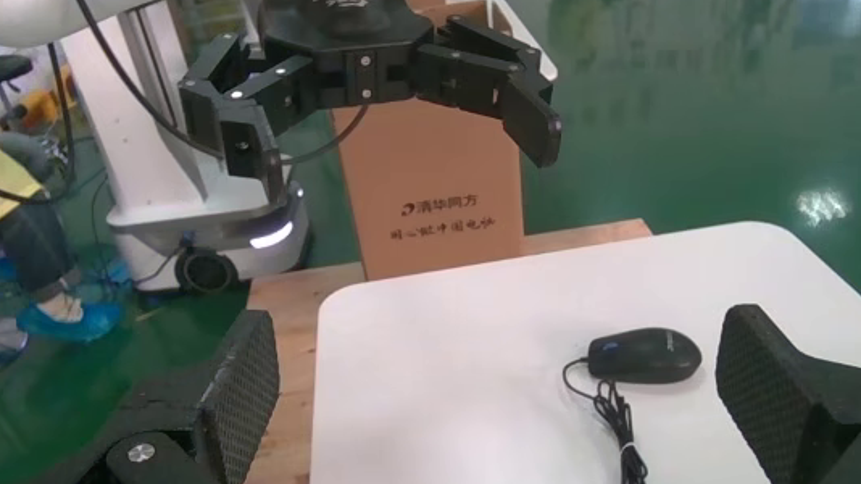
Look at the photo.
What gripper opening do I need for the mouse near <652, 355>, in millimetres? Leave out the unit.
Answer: 52
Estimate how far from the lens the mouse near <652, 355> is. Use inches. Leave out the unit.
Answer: 26.3
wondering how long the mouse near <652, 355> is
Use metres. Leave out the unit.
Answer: 0.107
